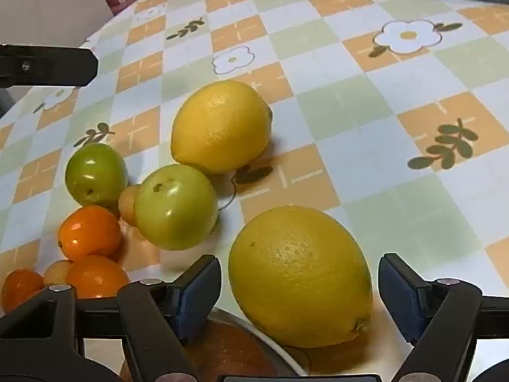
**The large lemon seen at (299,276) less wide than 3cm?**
no

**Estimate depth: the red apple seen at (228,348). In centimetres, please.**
Somewhere near 12.4cm.

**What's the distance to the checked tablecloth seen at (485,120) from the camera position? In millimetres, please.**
236mm.

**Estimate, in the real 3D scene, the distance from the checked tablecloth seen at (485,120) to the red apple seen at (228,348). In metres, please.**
Straight line: 0.197m.

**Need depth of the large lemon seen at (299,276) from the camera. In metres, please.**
It's about 0.144m away.

